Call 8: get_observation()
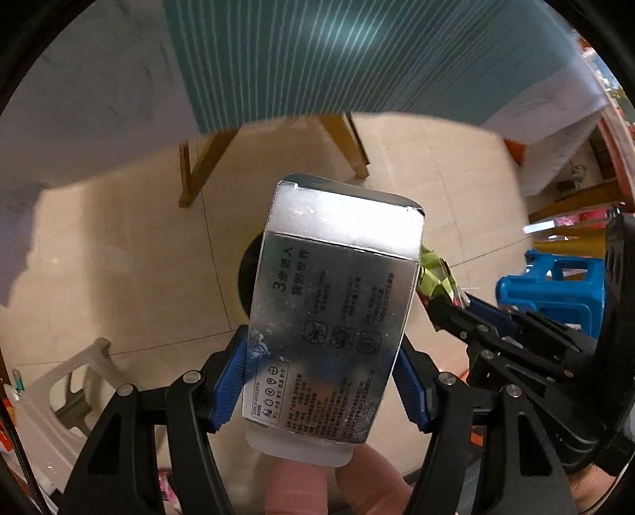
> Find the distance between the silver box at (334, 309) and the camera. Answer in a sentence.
Its depth is about 0.082 m.
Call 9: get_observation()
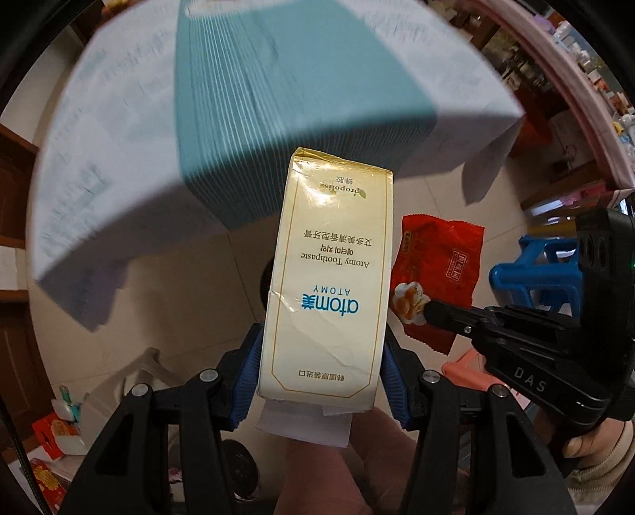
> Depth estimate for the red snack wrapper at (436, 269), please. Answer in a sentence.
Its depth is about 0.155 m.
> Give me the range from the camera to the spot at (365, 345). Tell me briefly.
Maybe 0.093 m.
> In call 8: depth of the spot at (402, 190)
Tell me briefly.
Estimated at 0.705 m.
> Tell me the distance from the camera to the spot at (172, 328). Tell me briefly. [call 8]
0.571 m.
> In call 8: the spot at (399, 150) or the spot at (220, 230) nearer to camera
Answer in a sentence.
The spot at (220, 230) is closer to the camera.
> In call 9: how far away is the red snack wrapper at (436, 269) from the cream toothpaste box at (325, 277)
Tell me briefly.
roughly 0.099 m
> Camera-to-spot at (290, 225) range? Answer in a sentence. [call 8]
It's roughly 0.082 m from the lens.
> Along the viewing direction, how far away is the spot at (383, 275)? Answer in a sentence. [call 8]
It's about 0.080 m away.
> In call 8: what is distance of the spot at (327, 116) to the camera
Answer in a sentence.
It's 0.322 m away.
